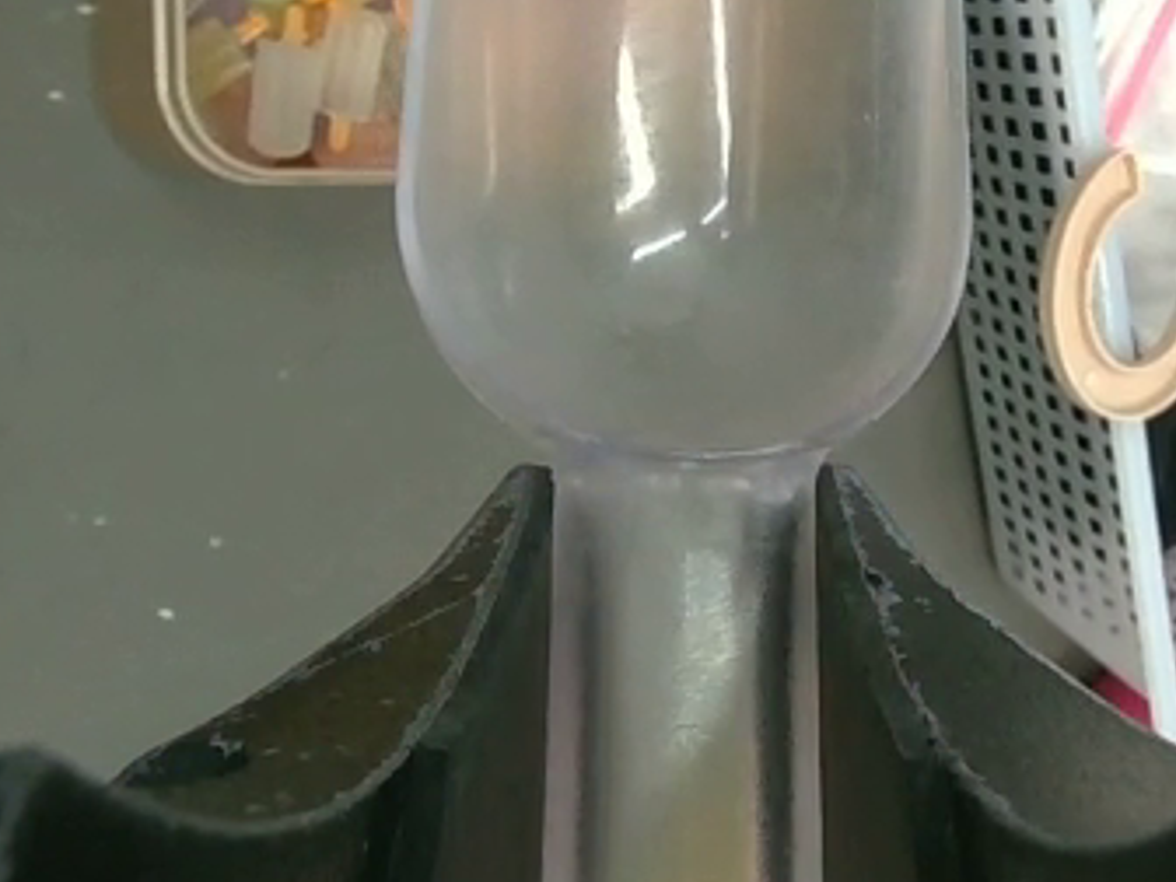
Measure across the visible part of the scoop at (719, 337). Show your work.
True size ≈ 5.1 cm
Opposite edges: (435, 337), (939, 337)
Size in the image = 939 - 435 = 504 px
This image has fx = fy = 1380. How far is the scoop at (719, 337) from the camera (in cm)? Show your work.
Distance = focal length × true size / size in the image = 1380 × 5.1 / 504 = 14.0 cm
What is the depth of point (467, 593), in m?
0.104
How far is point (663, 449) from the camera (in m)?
0.133
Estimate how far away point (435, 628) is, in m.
0.098
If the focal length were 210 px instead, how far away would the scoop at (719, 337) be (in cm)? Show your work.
Distance = focal length × true size / size in the image = 210 × 5.1 / 504 = 2.1 cm
